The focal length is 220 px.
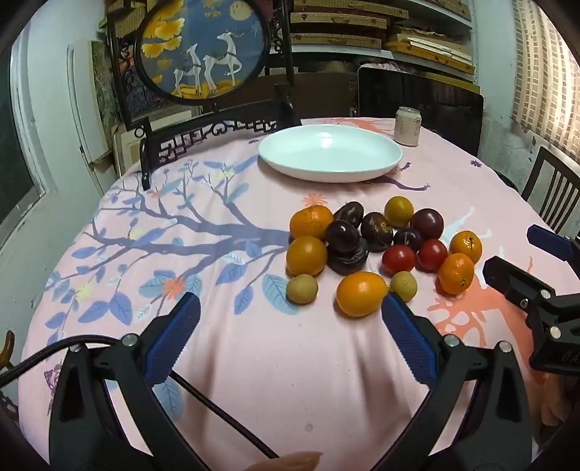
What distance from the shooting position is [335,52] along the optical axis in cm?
92.8

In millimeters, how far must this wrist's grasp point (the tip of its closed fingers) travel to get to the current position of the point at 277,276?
75

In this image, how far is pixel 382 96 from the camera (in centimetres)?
98.3

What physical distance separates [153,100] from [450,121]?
2019 mm

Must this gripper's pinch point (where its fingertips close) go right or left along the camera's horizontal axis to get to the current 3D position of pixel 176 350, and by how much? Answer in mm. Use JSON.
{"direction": "left", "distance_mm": 50}

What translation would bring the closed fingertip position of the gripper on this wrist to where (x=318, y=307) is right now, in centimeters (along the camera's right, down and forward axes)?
(2.4, 3.0, 4.8)

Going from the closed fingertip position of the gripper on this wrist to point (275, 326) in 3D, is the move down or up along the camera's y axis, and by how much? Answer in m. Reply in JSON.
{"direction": "down", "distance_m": 0.043}

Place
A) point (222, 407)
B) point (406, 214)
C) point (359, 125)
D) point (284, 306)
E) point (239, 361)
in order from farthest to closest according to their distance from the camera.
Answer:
point (359, 125), point (406, 214), point (284, 306), point (239, 361), point (222, 407)

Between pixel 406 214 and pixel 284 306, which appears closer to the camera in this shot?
pixel 284 306

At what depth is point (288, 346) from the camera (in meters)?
0.153

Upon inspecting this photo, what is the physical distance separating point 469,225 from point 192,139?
553 millimetres

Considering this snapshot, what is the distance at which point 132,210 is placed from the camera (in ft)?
1.051

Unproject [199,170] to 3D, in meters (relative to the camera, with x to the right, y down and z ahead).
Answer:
(-0.171, -0.112, 0.390)

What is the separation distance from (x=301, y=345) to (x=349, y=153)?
0.363 meters

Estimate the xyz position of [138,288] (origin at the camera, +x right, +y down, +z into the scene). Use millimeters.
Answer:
(-165, 64, 196)

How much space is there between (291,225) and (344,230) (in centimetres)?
5.8

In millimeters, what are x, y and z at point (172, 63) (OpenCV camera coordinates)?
(-242, -343, 314)

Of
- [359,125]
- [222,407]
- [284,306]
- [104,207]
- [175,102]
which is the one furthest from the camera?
[359,125]

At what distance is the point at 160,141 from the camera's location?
404 millimetres

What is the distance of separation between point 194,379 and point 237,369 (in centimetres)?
3.7

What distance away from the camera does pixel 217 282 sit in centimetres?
20.1

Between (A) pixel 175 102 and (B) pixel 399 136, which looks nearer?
(A) pixel 175 102

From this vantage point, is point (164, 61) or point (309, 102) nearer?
point (164, 61)

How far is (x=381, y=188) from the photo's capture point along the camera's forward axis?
31.3 centimetres

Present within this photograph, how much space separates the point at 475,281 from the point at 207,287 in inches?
10.91

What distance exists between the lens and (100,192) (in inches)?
39.89

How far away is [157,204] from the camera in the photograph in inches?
12.71
